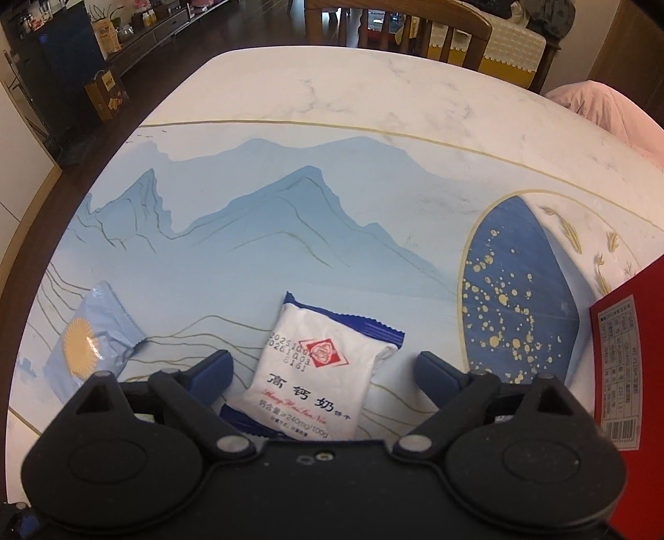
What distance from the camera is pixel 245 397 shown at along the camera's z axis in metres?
0.133

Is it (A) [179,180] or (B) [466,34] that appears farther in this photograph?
(B) [466,34]

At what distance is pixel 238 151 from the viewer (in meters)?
0.221

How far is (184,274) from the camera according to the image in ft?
0.582

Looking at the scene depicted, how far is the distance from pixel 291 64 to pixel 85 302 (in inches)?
12.29

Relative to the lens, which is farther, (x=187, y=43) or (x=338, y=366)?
(x=187, y=43)

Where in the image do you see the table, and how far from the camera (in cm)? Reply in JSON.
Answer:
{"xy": [373, 108], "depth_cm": 24.7}

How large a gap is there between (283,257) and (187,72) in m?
2.227

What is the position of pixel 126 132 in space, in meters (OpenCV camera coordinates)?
(-1.135, -0.858, 1.328)

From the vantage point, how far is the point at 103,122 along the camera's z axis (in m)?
1.406

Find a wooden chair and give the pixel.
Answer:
[422,10]

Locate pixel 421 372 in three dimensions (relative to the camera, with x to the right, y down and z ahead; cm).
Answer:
(4.3, 4.1, 13.4)

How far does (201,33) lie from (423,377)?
10.788 ft

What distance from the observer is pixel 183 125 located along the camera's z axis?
240 mm

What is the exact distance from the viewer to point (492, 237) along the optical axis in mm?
192

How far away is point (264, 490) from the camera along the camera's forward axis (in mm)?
45

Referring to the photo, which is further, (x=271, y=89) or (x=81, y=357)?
(x=271, y=89)

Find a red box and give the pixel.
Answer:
(631, 366)

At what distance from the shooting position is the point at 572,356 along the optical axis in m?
0.157

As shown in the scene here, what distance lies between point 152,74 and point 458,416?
8.598 feet
